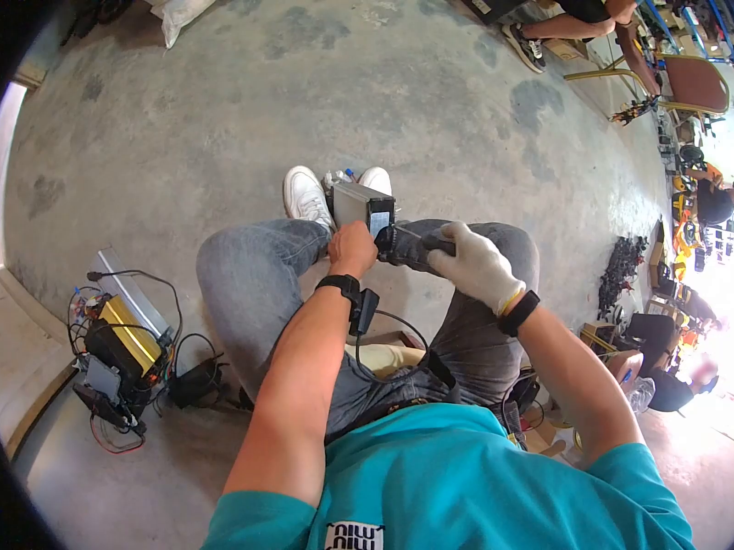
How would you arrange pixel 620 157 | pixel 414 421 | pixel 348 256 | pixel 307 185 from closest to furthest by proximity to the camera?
1. pixel 414 421
2. pixel 348 256
3. pixel 307 185
4. pixel 620 157

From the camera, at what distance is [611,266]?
1014mm

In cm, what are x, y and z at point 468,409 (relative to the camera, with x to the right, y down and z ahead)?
(12.7, 17.4, 31.5)

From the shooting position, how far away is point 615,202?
95.8 cm

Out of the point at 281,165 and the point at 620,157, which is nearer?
the point at 281,165

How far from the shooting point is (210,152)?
0.620m

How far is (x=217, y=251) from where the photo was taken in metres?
0.293

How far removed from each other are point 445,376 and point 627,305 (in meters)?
1.531

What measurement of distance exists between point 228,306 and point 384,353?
0.325 m

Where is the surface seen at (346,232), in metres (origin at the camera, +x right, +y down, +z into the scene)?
(-0.032, -0.067, 0.450)

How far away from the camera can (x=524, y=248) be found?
416 mm

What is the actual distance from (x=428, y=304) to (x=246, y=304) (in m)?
0.695

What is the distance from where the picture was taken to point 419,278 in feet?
2.927

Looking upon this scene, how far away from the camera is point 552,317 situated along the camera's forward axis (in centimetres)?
28.6

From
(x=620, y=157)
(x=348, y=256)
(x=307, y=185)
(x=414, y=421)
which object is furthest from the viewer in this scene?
(x=620, y=157)

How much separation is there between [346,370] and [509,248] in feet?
1.046

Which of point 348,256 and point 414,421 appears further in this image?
point 348,256

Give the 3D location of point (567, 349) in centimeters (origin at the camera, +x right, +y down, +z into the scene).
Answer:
(23.2, 8.9, 26.0)

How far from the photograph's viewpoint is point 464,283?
14.09 inches

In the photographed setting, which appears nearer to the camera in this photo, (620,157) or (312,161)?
(312,161)

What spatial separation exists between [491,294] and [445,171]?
596 mm

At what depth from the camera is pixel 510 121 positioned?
77.0cm

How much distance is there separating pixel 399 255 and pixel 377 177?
0.752ft
